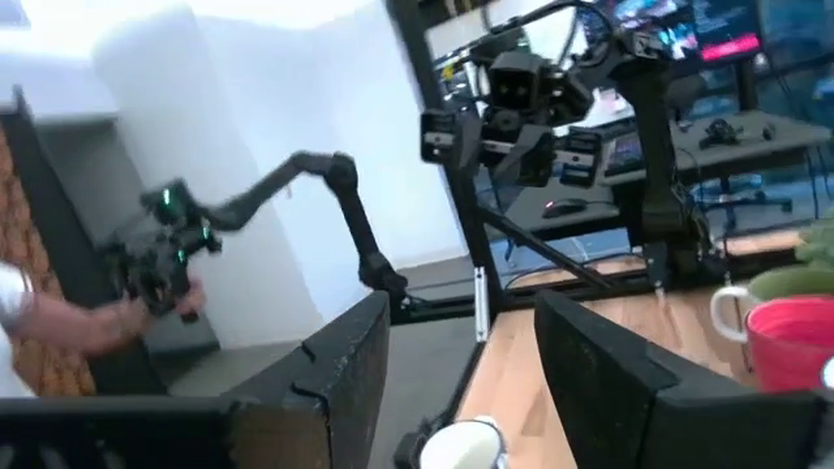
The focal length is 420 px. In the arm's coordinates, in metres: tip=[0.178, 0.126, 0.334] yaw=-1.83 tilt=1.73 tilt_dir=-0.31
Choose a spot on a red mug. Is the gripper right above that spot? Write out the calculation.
Red mug: pixel (783, 373)
Spot straight below the gripper: below the picture
Gap right in the picture ≈ 0.231 m
Gap up in the picture ≈ 0.217 m
Picture right, in the arm's axes = (cos(yaw), sin(yaw)) = (cos(-1.83), sin(-1.83)) = (-0.256, -0.967)
Picture up, in the arm's axes = (-sin(yaw), cos(yaw)) = (0.967, -0.256)
Move = gap right * picture right + gap up * picture up = 0.231 * (-0.256, -0.967) + 0.217 * (0.967, -0.256) = (0.151, -0.279) m
Target = tip + move = (0.178, 0.126) + (0.151, -0.279) = (0.329, -0.153) m
Length of the move = sqrt(0.151^2 + (-0.279)^2) = 0.317 m
Lined up (within 0.02 m)? 0.317 >= 0.02, so no
